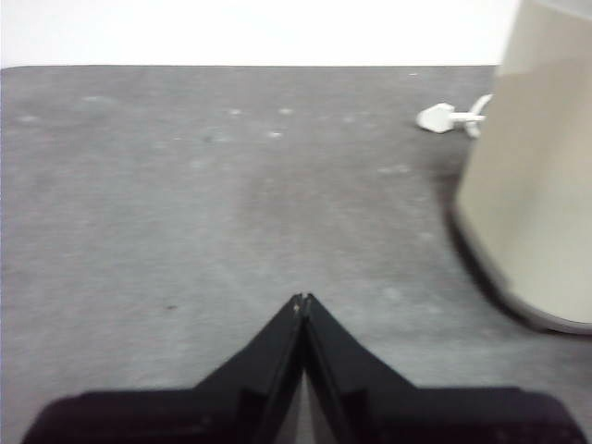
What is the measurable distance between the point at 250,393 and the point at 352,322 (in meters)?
0.207

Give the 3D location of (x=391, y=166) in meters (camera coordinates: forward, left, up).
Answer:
(0.433, -0.091, 0.058)

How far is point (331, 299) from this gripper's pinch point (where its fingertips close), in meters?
0.149

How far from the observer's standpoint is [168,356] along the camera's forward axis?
0.240m

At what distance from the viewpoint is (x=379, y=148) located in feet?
1.533

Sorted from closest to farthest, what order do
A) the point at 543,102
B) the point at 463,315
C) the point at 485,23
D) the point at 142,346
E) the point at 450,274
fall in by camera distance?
the point at 543,102 → the point at 142,346 → the point at 463,315 → the point at 450,274 → the point at 485,23

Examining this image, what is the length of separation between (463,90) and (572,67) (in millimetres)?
471

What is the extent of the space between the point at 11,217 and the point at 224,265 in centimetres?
18.5

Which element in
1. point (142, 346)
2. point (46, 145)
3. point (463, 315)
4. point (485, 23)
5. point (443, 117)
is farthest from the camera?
point (485, 23)

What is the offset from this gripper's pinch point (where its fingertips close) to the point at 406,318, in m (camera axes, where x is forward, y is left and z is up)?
(0.134, -0.066, -0.034)

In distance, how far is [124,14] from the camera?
62.6 cm

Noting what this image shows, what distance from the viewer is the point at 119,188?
1.243ft

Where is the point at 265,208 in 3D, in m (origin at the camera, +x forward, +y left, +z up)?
(0.363, 0.033, 0.012)

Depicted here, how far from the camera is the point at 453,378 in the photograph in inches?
9.19

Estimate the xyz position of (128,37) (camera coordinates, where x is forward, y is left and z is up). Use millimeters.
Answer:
(645, 267, 283)

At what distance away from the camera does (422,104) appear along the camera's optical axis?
58.1 centimetres

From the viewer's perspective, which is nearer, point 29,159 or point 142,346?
point 142,346

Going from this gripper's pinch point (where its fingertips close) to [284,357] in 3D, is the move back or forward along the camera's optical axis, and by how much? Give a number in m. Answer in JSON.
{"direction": "back", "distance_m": 0.042}

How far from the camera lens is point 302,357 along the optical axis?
0.114 m

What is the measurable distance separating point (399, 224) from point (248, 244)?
12.6 cm

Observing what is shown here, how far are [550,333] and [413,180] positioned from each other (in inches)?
7.49

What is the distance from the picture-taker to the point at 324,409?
0.297 feet

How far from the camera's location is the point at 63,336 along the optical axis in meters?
0.248

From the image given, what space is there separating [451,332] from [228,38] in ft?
1.908

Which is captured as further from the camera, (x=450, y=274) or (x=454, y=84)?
(x=454, y=84)

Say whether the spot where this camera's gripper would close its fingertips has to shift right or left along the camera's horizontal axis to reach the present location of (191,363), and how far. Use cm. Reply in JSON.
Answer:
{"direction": "left", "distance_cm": 6.3}

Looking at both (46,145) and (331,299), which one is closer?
(331,299)
